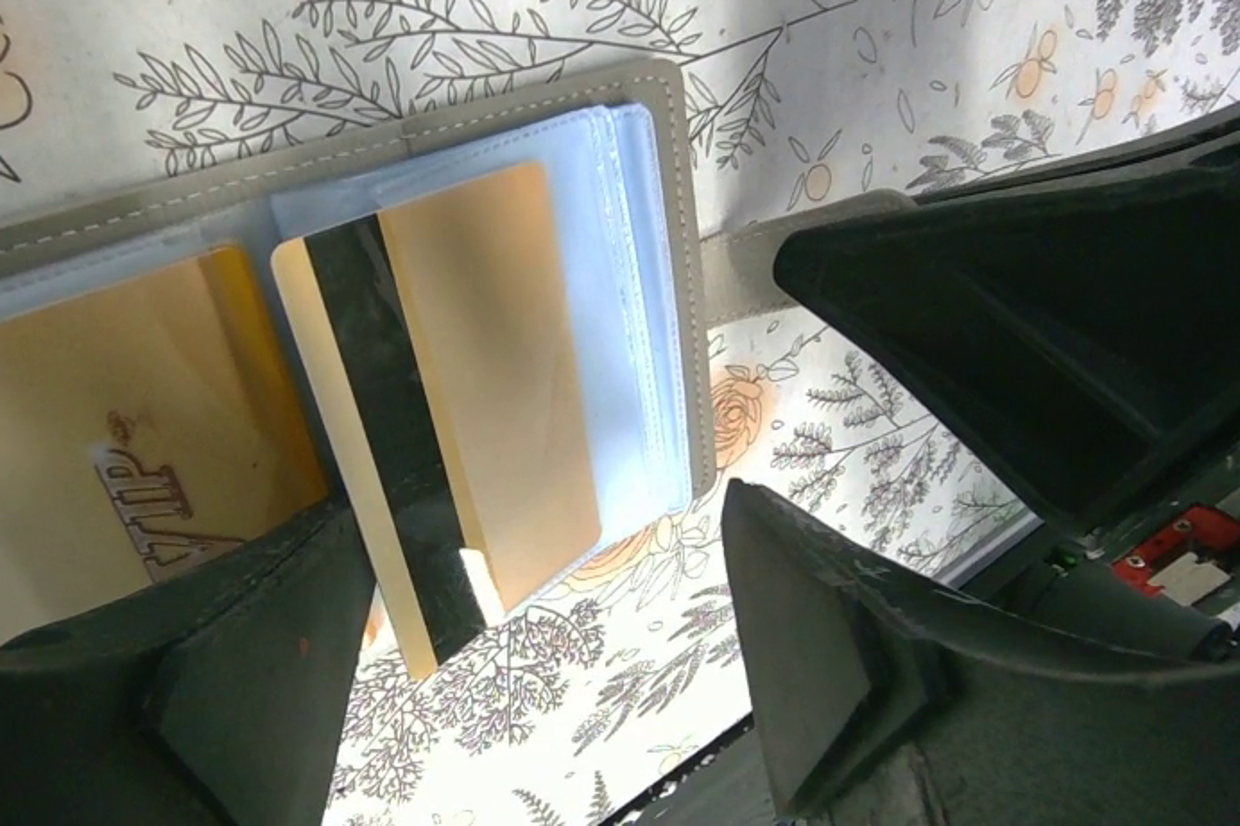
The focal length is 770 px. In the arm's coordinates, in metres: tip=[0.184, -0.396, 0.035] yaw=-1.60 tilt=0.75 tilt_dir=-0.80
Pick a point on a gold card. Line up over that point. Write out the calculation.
Gold card: at (81, 441)
Going straight down, the gripper lands at: (538, 486)
Error right in the image ≈ -0.075 m
Error up in the image ≈ 0.026 m
Image right, in the arm's axes = (cos(yaw), sin(yaw)) = (cos(-1.60), sin(-1.60)) = (-0.029, -1.000)
Image up, in the arm's axes = (-sin(yaw), cos(yaw)) = (1.000, -0.029)
Move = error right · image right + error up · image up = -0.075 · (-0.029, -1.000) + 0.026 · (1.000, -0.029) = (0.028, 0.074) m
Goal = tip + move = (0.184, -0.396) + (0.028, 0.074) = (0.212, -0.322) m
Length of the move = √(0.028² + 0.074²) = 0.079 m
Lined up before the move (within 0.02 m)? 0.079 ≥ 0.02, so no
